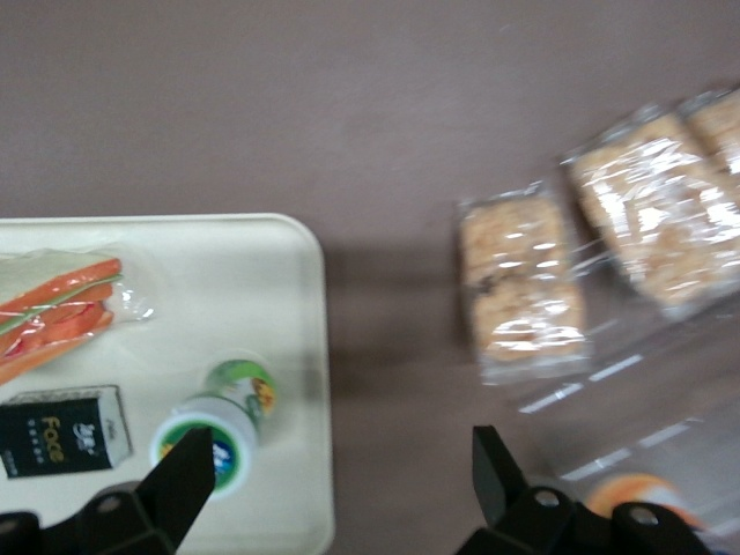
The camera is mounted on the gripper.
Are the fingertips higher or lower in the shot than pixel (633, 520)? Higher.
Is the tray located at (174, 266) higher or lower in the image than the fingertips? Higher.
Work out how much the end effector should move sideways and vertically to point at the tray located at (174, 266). Left: 12.9 centimetres and up: 4.2 centimetres.
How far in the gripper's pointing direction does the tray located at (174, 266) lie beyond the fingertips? 15.6 centimetres.
